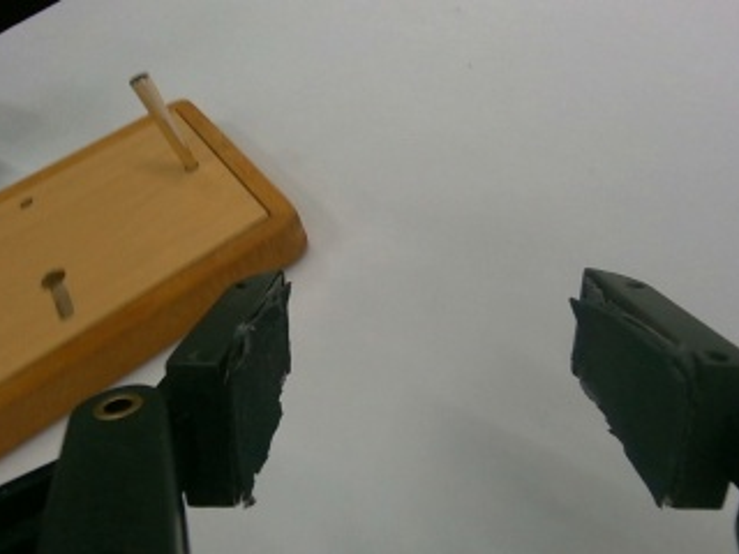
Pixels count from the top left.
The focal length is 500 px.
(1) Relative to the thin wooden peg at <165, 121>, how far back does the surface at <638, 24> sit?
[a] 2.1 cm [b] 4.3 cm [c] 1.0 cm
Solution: b
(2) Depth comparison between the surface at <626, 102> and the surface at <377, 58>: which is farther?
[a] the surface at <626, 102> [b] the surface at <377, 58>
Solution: b
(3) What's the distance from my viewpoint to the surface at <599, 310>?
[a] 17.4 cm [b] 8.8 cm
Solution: b
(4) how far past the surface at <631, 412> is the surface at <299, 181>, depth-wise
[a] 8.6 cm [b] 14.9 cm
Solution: b
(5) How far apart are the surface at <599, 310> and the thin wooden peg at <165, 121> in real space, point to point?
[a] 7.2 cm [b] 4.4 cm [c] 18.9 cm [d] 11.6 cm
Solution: c
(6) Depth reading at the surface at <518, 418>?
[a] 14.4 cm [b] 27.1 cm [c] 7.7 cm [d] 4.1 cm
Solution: a
